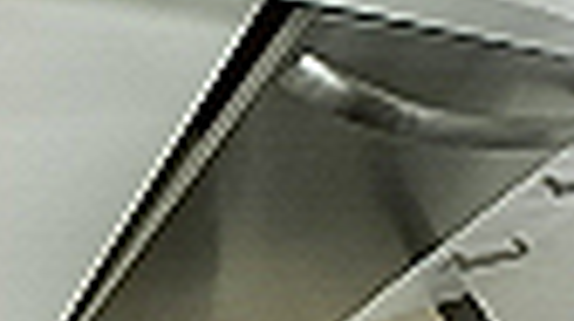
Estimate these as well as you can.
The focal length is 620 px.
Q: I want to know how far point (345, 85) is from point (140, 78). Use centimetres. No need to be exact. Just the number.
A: 14
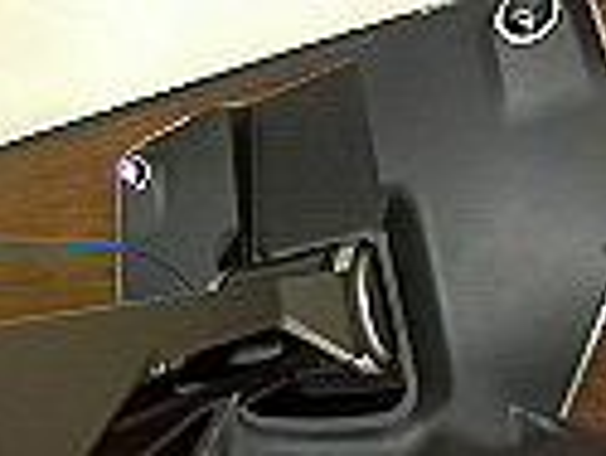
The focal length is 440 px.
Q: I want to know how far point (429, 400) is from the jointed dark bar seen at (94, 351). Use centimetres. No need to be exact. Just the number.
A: 32
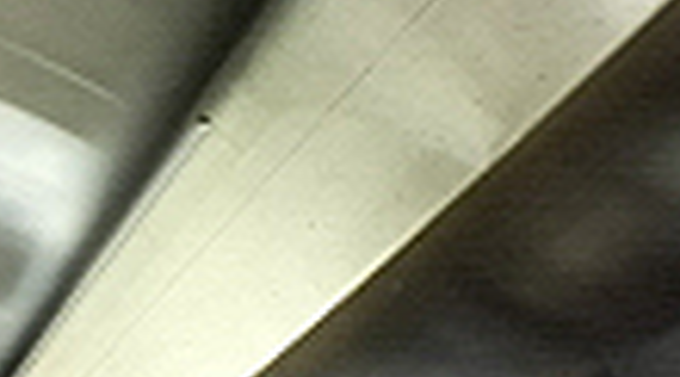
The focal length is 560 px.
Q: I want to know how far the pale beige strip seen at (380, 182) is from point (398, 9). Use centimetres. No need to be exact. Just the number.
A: 24
